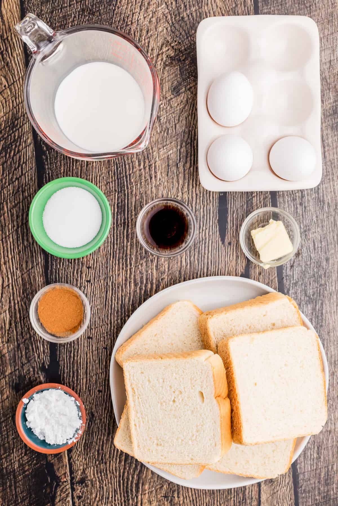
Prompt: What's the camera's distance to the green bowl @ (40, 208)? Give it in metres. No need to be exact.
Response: About 0.62 m from the camera.

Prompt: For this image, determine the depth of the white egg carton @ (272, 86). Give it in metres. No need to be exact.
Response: Roughly 0.62 m from the viewpoint.

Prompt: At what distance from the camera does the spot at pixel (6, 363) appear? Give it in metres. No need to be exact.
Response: Roughly 0.65 m.

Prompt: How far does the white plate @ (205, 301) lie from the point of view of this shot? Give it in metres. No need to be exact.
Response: Looks like 0.64 m.

